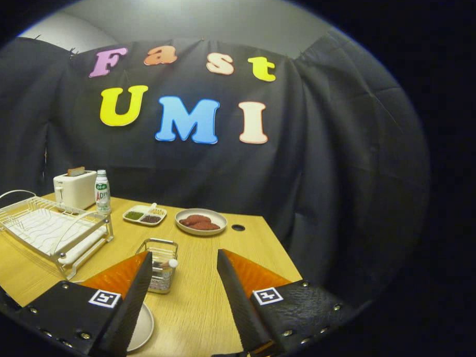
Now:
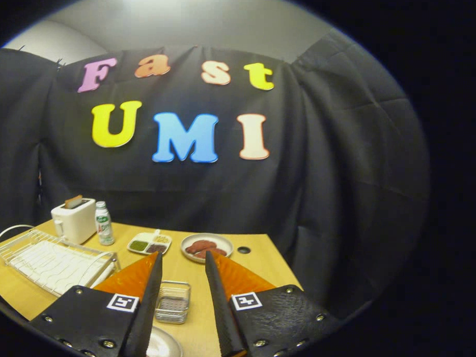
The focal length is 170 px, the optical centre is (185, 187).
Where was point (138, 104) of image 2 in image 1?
[145, 88]
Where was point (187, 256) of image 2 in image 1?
[181, 227]
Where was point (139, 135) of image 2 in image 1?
[144, 115]
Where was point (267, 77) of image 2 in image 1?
[269, 69]
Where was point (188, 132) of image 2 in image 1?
[190, 114]
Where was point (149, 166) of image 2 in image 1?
[151, 145]
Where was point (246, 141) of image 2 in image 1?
[245, 126]
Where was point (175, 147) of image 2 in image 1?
[177, 128]
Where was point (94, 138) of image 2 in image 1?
[101, 118]
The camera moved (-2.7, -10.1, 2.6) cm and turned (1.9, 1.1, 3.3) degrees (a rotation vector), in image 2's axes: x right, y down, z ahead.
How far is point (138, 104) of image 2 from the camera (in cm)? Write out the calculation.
Same point in image 1: (145, 88)
Lens distortion: too large to triangulate
Estimated depth ≈ 82.9 cm
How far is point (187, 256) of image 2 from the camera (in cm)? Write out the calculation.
Same point in image 1: (181, 227)
Lens distortion: too large to triangulate
Estimated depth ≈ 55.7 cm
